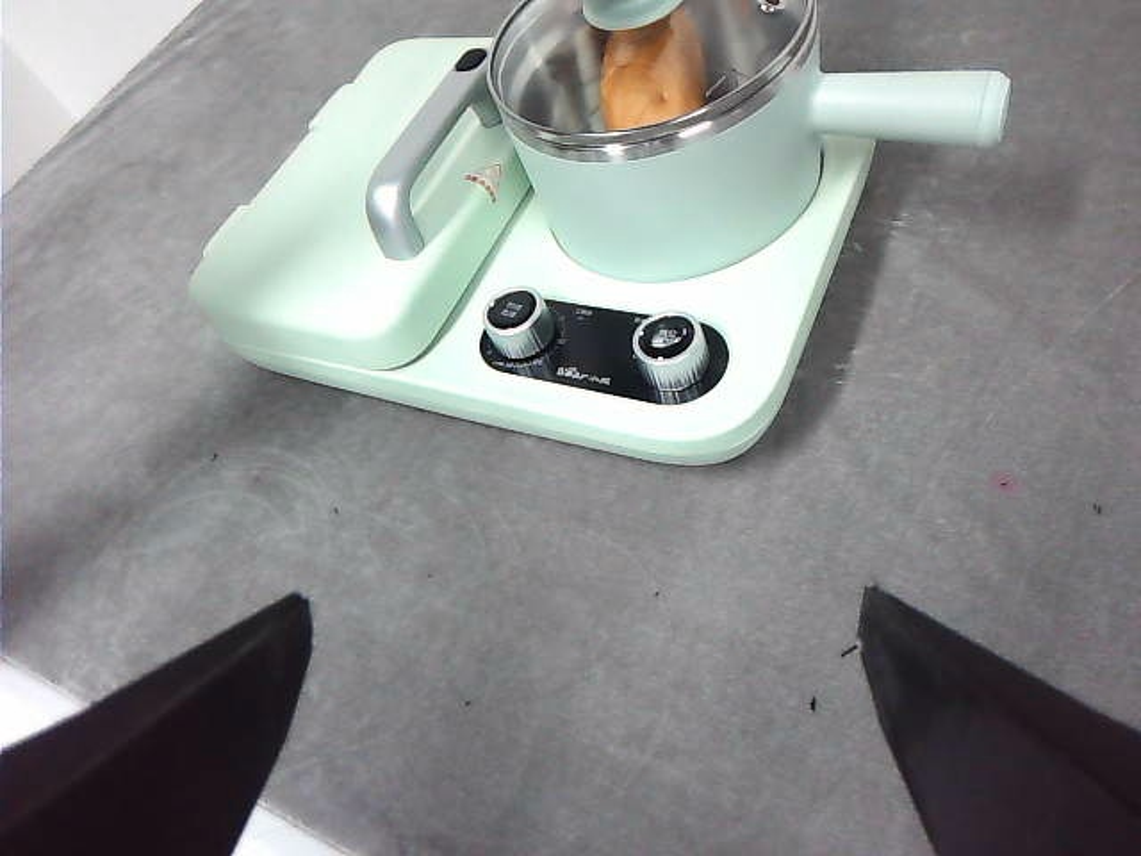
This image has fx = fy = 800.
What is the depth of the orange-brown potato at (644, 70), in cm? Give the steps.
Actual size ~ 5.0 cm
Opposite edges: (602, 80), (703, 58)
Apparent size = sqrt((703 - 602)**2 + (80 - 58)**2) = 103 px
Depth = focal length * actual size / apparent size = 800 * 5.0 / 103 = 38.8 cm
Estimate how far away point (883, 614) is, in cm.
11.4
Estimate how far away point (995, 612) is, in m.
0.333
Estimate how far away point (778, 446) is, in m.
0.405
